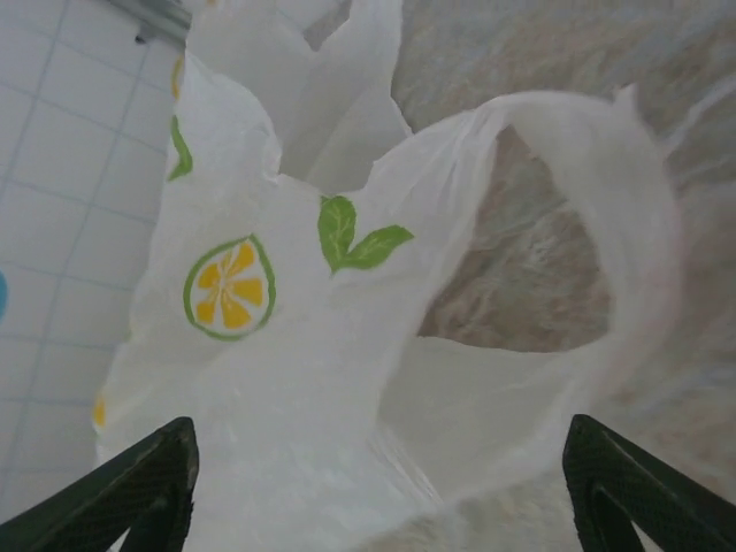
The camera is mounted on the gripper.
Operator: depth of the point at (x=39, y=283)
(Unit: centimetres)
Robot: around 47.5 centimetres
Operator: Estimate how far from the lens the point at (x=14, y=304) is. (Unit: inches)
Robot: around 18.2 inches
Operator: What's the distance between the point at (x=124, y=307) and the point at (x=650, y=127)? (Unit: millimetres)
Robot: around 541 millimetres
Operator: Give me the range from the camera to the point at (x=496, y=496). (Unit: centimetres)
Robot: around 19.7 centimetres
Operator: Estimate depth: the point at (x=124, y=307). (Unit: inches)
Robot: around 20.8 inches
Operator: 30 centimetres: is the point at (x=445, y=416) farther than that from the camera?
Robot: no
